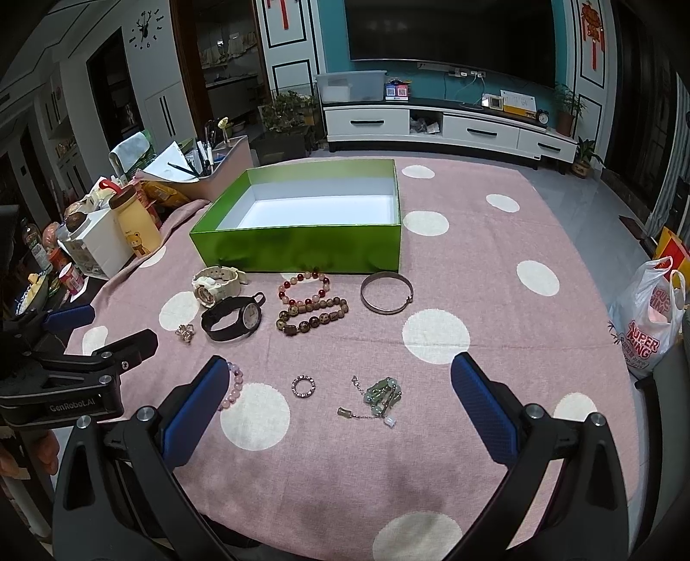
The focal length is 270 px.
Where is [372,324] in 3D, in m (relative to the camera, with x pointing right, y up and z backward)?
(0.033, -0.047, -0.278)

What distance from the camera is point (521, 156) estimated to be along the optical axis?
1510mm

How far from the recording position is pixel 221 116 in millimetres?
2552

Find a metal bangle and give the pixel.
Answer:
(387, 292)

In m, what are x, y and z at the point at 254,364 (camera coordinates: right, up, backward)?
(-0.090, -0.087, -0.256)

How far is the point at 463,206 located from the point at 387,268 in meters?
0.225

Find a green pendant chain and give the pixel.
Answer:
[380,399]

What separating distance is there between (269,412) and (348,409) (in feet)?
0.240

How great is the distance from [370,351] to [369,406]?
57 mm

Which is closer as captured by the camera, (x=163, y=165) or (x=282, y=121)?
(x=163, y=165)

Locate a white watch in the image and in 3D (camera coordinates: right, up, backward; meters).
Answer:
(214, 283), at (-0.153, -0.004, -0.295)

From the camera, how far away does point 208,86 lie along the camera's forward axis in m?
2.130

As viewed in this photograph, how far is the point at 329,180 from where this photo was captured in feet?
1.477

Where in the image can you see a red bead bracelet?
(306, 289)

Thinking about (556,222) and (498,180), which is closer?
(556,222)

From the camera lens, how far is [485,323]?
260 mm

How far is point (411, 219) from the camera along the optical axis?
0.404 m

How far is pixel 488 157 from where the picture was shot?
162.9 centimetres

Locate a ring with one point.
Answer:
(303, 385)

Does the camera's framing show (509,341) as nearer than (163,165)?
Yes

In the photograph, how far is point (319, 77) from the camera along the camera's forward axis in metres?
1.436

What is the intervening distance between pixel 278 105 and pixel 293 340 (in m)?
2.031

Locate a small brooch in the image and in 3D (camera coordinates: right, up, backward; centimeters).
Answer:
[186,333], at (-19.2, -6.6, -28.4)
